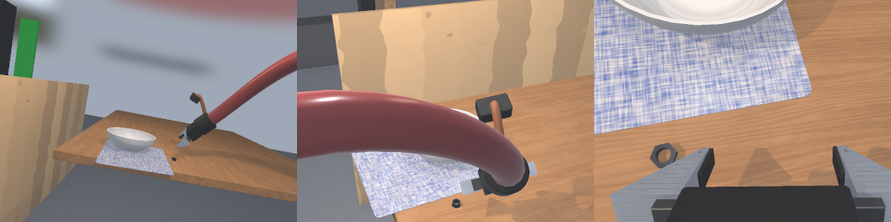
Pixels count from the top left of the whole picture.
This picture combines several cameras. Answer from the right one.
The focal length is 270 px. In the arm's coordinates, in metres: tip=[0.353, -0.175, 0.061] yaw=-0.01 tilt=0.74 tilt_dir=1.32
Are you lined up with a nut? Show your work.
Nut: at (658, 150)
Spot straight below the gripper: (762, 163)
Error right in the image ≈ -0.078 m
Error up in the image ≈ 0.008 m
Image right, in the arm's axes = (cos(yaw), sin(yaw)) = (cos(-0.01), sin(-0.01)) = (1.000, -0.010)
Image up, in the arm's axes = (-sin(yaw), cos(yaw)) = (0.010, 1.000)
Move = error right × image right + error up × image up = -0.078 × (1.000, -0.010) + 0.008 × (0.010, 1.000) = (-0.078, 0.009) m
Goal = tip + move = (0.353, -0.175) + (-0.078, 0.009) = (0.275, -0.166) m
Length of the move = √((-0.078)² + 0.009²) = 0.079 m
Lined up (within 0.02 m)? 0.079 ≥ 0.02, so no
